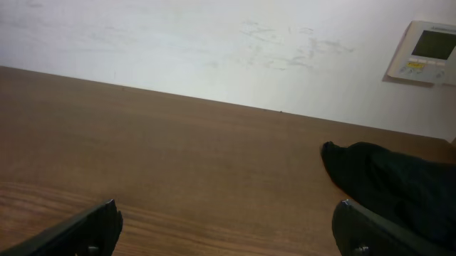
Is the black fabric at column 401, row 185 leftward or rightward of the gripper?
right
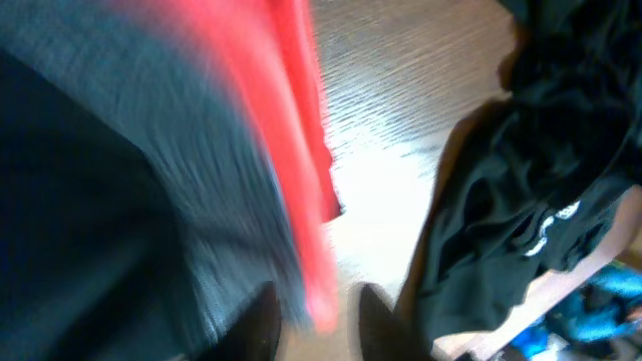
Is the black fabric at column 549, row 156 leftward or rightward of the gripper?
right
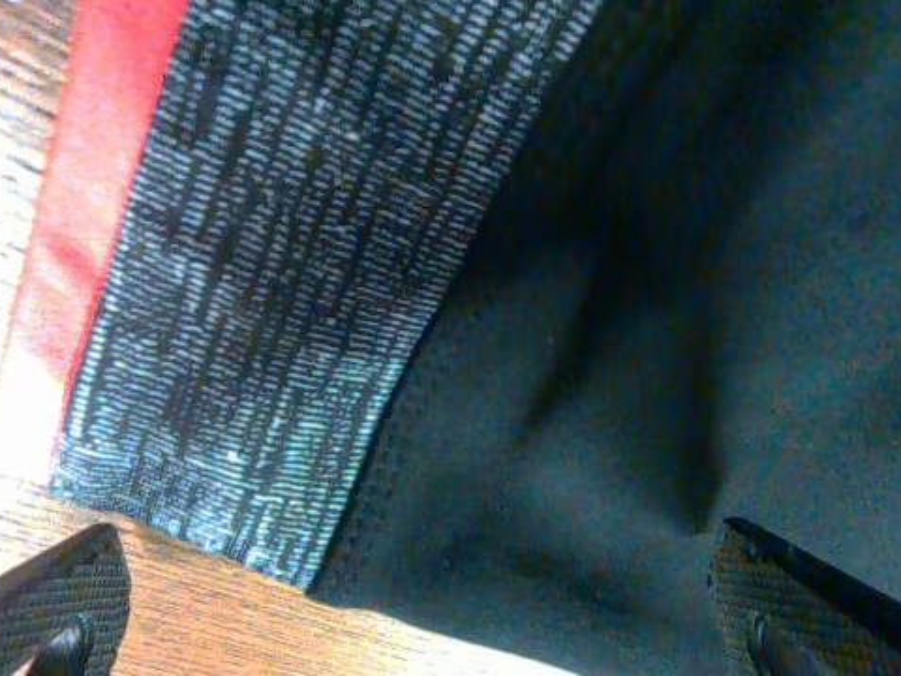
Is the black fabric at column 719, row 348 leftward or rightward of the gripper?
right
